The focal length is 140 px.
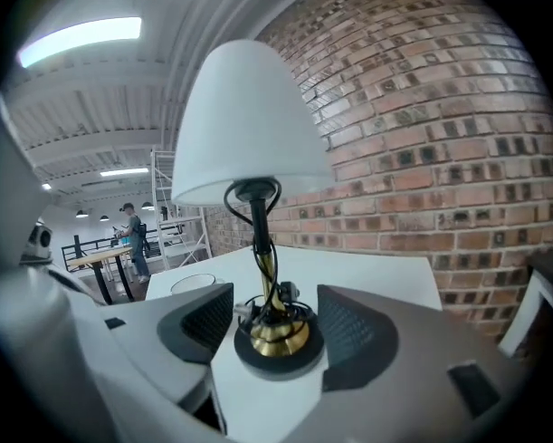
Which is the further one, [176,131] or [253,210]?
[176,131]

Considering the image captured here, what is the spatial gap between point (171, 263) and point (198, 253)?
1.012 metres

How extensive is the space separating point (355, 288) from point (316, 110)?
0.612m

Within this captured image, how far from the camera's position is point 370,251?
40.0cm

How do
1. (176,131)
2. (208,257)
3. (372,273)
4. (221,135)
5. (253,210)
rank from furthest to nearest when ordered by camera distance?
1. (176,131)
2. (208,257)
3. (372,273)
4. (253,210)
5. (221,135)

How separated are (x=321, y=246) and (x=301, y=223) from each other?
0.438 ft

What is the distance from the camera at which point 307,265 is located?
1.400ft

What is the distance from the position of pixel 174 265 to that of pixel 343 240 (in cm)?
301.4

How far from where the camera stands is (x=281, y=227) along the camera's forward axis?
0.692 metres

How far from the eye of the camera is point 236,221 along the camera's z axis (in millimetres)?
1049

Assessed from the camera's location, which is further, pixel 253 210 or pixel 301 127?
pixel 253 210

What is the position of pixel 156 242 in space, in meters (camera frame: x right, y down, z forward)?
(-3.836, 0.682, 3.470)

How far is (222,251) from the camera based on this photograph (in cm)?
143.5

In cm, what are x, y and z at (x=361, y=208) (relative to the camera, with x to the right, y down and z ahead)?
(27.9, -4.1, 40.4)

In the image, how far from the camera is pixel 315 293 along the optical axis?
0.274m

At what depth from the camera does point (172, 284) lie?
1.201 feet

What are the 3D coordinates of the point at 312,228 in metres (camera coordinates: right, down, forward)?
(0.151, 0.030, 0.558)

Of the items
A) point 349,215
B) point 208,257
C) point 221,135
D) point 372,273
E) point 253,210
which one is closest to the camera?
point 221,135

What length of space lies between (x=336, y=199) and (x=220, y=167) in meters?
0.469

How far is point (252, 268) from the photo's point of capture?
470 millimetres

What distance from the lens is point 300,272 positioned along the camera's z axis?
0.390 m

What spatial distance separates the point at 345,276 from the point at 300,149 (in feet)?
1.126

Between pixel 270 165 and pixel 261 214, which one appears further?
pixel 261 214
